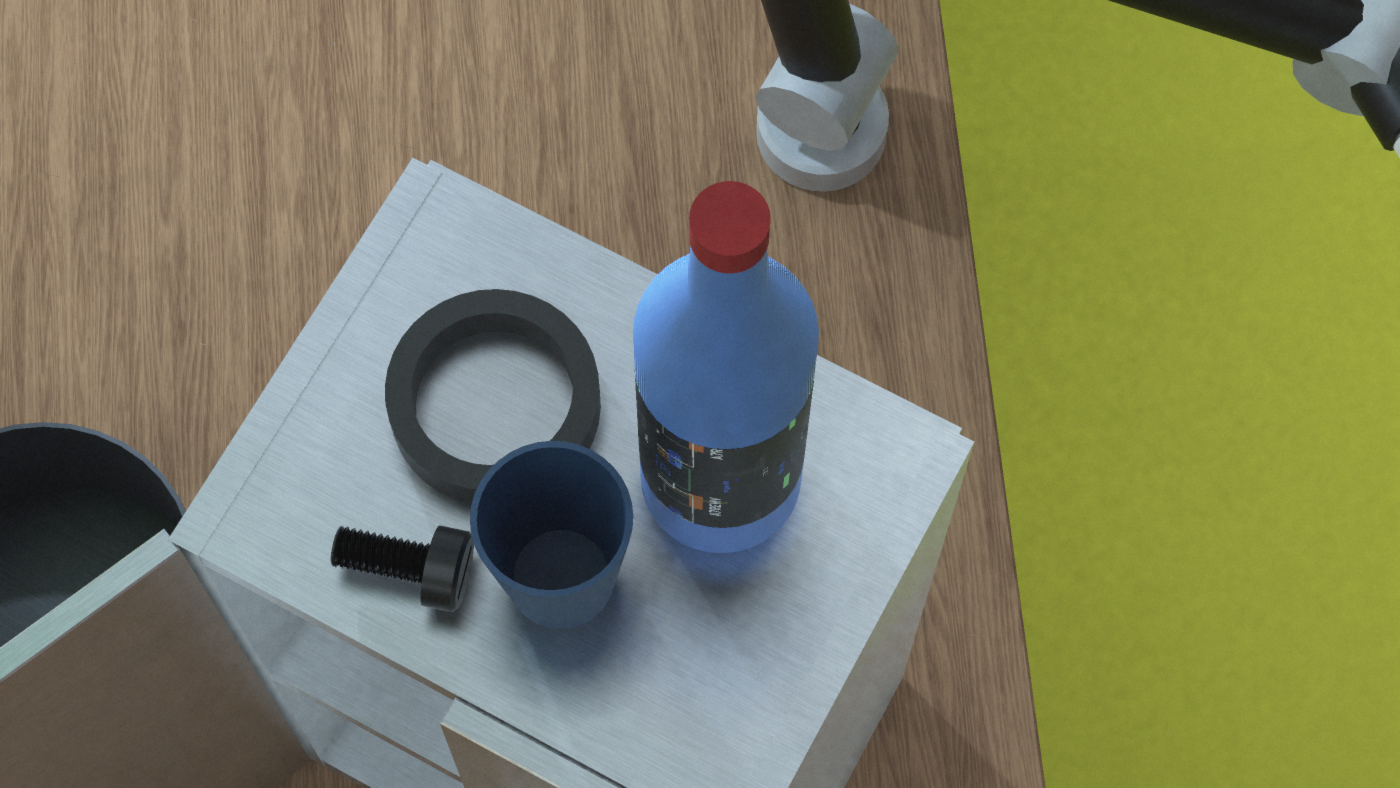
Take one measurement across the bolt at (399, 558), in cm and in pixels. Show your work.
Real span ≈ 6.5 cm
Endpoints: (333, 545), (469, 573)
Apparent span = √((469 - 333)² + (573 - 545)²) = 139 px
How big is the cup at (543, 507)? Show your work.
Real span ≈ 7.7 cm
Endpoints: (504, 457), (610, 595)
Apparent span = √((610 - 504)² + (595 - 457)²) = 174 px
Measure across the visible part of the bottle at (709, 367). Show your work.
Real span ≈ 7.3 cm
Endpoints: (634, 367), (815, 367)
Apparent span = 815 - 634 = 181 px
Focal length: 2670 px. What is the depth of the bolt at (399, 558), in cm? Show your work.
Depth = focal length × real span / apparent span = 2670 × 6.5 / 139 = 124.9 cm
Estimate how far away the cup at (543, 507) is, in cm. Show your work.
Depth = focal length × real span / apparent span = 2670 × 7.7 / 174 = 118.2 cm
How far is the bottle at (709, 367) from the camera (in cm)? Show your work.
Depth = focal length × real span / apparent span = 2670 × 7.3 / 181 = 107.7 cm
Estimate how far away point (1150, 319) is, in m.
2.711
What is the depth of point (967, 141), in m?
2.779
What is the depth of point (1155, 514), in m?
2.640
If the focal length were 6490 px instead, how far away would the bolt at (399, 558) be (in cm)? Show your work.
Depth = focal length × real span / apparent span = 6490 × 6.5 / 139 = 303.5 cm
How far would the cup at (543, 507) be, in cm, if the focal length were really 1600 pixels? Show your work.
Depth = focal length × real span / apparent span = 1600 × 7.7 / 174 = 70.8 cm
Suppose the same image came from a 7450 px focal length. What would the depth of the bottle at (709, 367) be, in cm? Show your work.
Depth = focal length × real span / apparent span = 7450 × 7.3 / 181 = 300.5 cm
